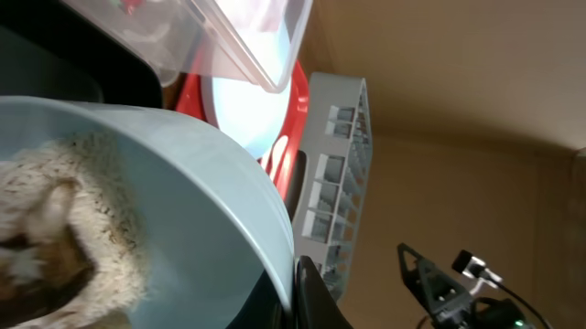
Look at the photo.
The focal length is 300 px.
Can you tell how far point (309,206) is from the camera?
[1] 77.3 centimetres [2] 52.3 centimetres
[2] 52.3 centimetres
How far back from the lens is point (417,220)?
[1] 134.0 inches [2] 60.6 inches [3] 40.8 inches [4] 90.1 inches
[3] 40.8 inches
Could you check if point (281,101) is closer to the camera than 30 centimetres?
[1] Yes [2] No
[2] No
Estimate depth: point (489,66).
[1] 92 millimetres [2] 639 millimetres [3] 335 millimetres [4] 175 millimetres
[2] 639 millimetres
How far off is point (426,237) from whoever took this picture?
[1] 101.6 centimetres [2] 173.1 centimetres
[1] 101.6 centimetres
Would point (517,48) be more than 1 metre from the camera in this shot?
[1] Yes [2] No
[2] No
